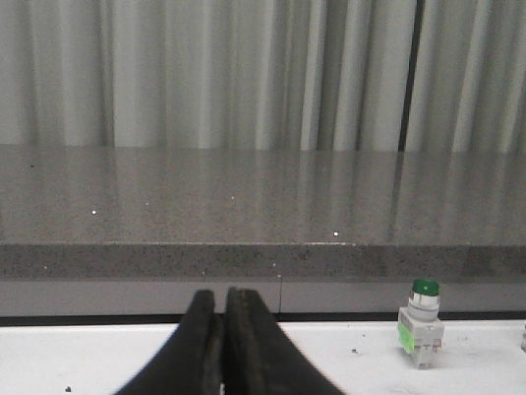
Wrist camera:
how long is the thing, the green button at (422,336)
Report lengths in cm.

The real-world length of the green button at (422,336) comes to approximately 8.5 cm.

